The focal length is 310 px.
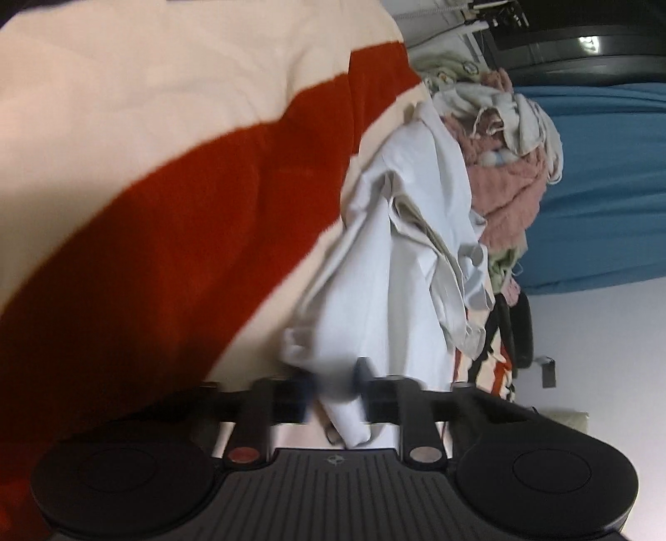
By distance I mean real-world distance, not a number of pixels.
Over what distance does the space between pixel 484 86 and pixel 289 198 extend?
3.946ft

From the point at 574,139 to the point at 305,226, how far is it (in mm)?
1728

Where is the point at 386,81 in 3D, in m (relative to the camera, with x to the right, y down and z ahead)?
(0.062, -0.228, 0.322)

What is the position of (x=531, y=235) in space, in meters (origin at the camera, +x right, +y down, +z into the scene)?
(1.224, -0.238, 1.637)

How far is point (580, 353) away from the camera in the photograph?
1.410 metres

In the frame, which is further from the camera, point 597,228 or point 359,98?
point 597,228

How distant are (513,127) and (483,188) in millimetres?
286

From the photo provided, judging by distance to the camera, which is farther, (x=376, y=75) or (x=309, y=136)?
(x=376, y=75)

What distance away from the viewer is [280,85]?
173 mm

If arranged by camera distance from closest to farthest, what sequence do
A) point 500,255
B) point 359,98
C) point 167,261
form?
point 167,261, point 359,98, point 500,255

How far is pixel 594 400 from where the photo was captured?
116.1 cm

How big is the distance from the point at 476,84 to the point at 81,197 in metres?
1.269

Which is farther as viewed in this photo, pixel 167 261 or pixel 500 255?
pixel 500 255

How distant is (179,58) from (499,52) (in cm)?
171.9

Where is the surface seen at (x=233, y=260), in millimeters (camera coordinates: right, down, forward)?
(-45, -5, 136)

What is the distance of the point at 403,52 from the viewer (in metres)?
0.398

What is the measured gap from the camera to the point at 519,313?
1.743m

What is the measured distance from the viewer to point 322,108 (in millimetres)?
206

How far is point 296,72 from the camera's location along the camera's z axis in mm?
187

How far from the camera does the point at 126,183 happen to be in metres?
0.098

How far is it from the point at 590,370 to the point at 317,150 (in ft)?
6.555

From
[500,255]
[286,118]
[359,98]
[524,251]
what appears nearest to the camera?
[286,118]

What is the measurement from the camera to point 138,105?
0.099 metres
